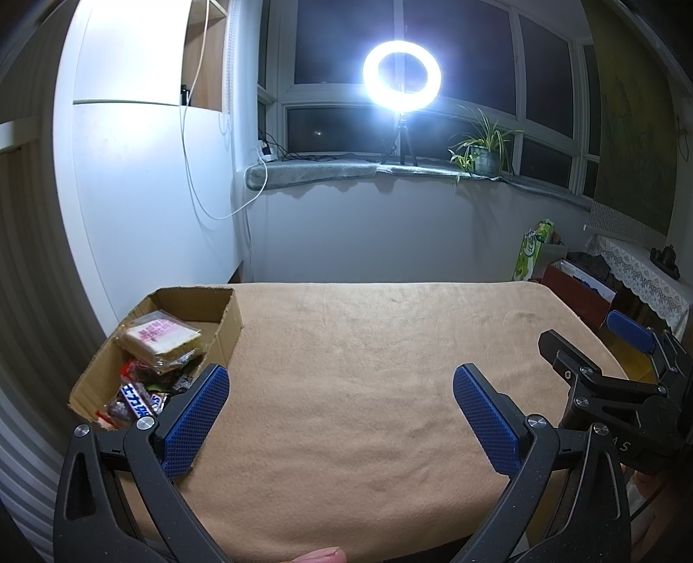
Question: Which is nearer to us in this shot, the spot at pixel (244, 427) or the spot at pixel (458, 178)?
Answer: The spot at pixel (244, 427).

Question: What is the distance between the camera and the spot at pixel (348, 245), in centimeters? A rough figure will do.
Answer: 90 centimetres.

Question: What's the z-distance of the spot at pixel (134, 161) from the camera, in centimeters? A rough figure will do.
Answer: 30 centimetres.

Question: The spot at pixel (378, 358) or the spot at pixel (318, 215), farther from camera?
Answer: The spot at pixel (318, 215).

Question: Distance of the spot at pixel (458, 178) relative to the spot at pixel (259, 107), in centimeters? A rough figure will do.
Answer: 106 centimetres.

Question: Not the pixel distance, the real one: how far is the spot at pixel (378, 358) from the spot at pixel (348, 245), in centimeters? A rough figure will do.
Answer: 61 centimetres.

Question: From this vantage point, how far off is the spot at pixel (259, 107), in centimeters? A rough figure will do.
Answer: 111 centimetres.

